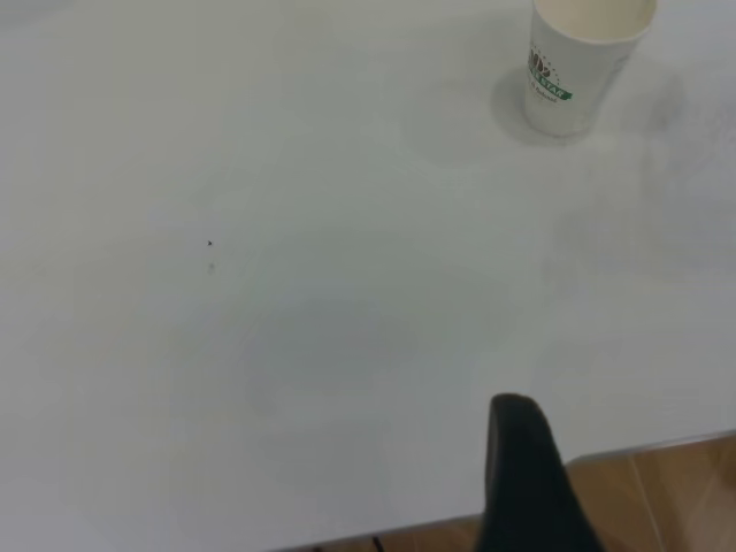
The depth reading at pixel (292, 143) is 58.7 centimeters.
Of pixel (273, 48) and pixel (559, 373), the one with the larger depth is pixel (273, 48).
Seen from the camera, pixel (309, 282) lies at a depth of 52.8 centimeters.
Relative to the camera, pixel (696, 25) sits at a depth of 64.1 centimeters.
